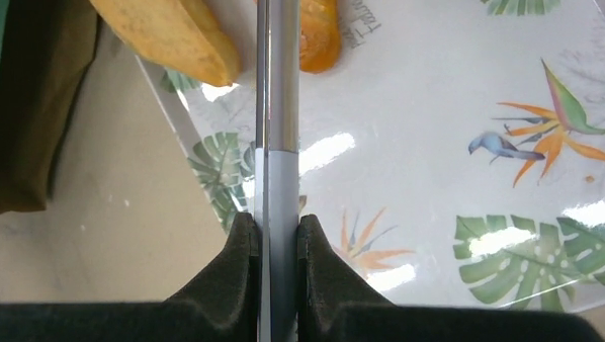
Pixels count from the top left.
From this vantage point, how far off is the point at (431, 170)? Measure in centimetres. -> 30.5
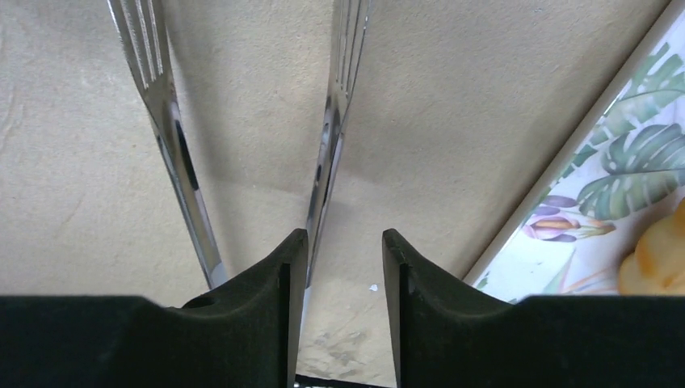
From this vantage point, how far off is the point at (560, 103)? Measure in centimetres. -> 15.8
